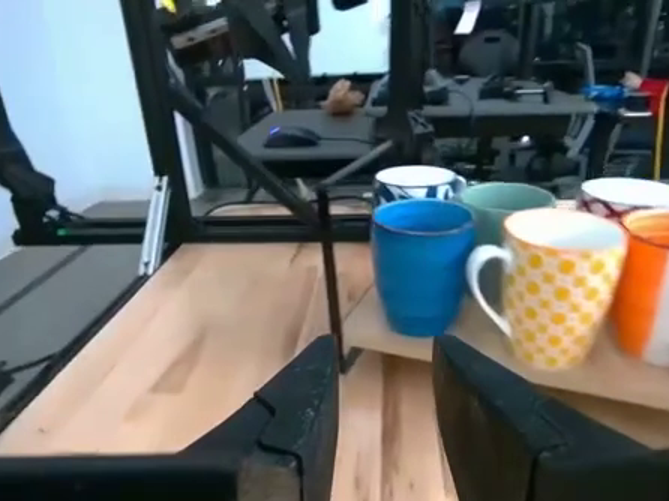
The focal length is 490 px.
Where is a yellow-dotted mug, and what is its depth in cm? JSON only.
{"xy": [561, 255], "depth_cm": 32.3}
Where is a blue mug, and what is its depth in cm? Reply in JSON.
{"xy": [411, 239], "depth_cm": 36.9}
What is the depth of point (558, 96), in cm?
101.6
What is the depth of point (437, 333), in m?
0.42
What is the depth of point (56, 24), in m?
3.08
